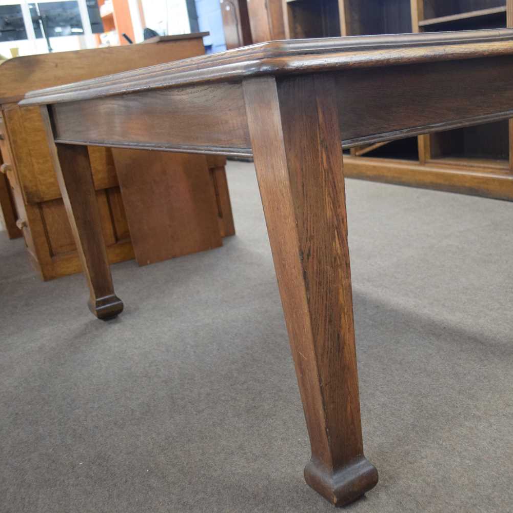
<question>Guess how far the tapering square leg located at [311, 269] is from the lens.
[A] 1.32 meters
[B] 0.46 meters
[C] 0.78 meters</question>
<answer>A</answer>
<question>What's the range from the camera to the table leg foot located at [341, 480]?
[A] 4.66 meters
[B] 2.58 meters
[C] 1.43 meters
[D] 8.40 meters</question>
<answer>C</answer>
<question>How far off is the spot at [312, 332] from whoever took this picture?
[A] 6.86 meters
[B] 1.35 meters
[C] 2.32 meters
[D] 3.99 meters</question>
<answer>B</answer>
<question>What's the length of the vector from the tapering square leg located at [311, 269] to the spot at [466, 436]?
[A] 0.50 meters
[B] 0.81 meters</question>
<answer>A</answer>
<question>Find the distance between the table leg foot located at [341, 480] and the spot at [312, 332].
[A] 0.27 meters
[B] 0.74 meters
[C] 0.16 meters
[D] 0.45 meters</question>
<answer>A</answer>
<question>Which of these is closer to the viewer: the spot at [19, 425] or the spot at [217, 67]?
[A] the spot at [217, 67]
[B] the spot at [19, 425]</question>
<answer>A</answer>
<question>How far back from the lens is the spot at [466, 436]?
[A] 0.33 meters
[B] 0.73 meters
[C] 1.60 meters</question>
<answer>C</answer>
